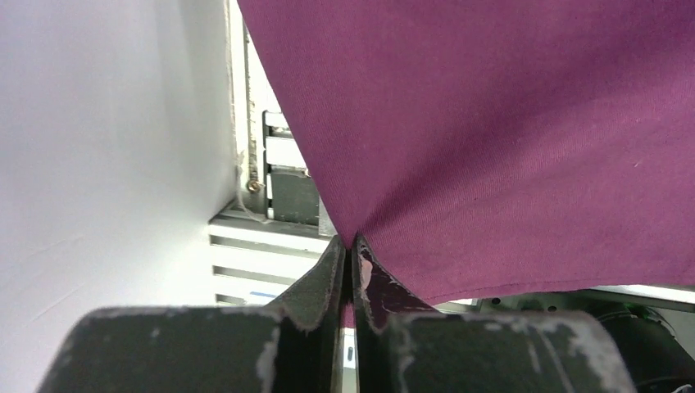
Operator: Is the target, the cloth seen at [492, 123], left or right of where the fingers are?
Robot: Right
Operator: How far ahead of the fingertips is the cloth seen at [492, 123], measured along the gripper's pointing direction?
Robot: 7.7 cm
